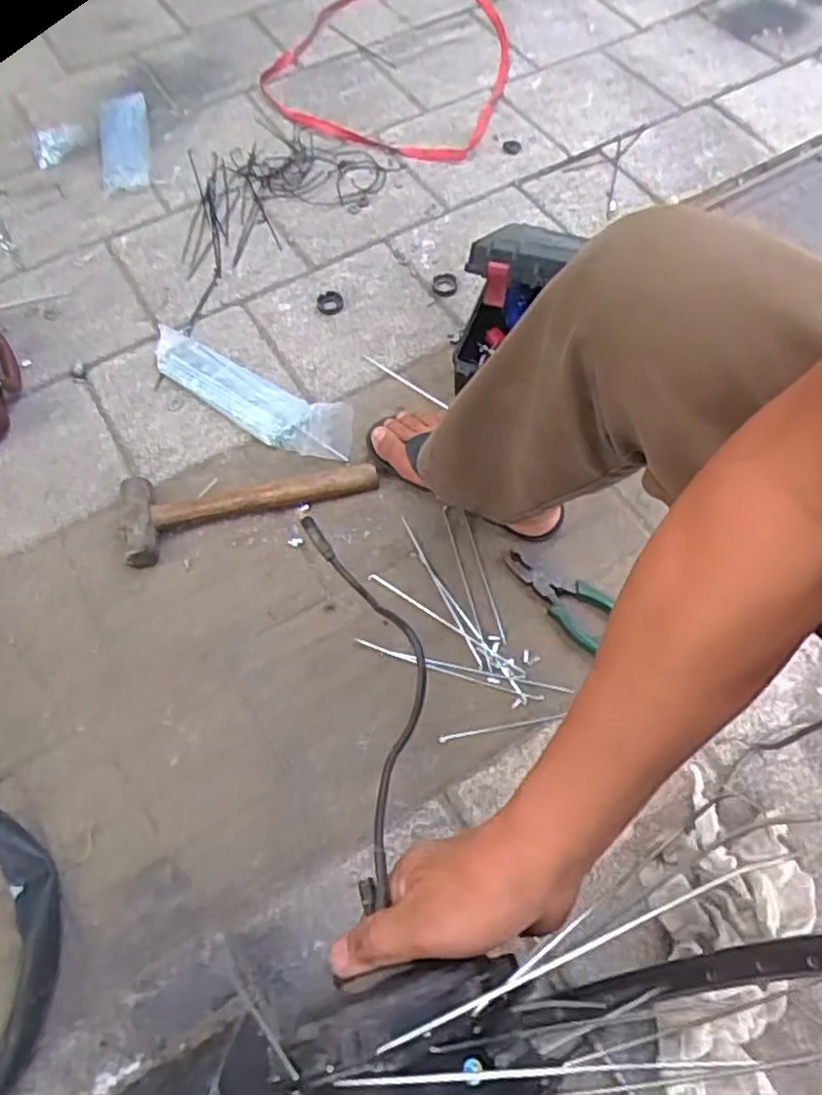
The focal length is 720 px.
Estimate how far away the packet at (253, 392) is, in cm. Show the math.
Opposite edges: (156, 359), (352, 444)
True span ≈ 28.7 cm
Span in the image = √((352 − 156)² + (444 − 359)²) = 214 px
Depth = focal length × true span ÷ span in the image = 720 × 28.7 ÷ 214 = 96.6 cm
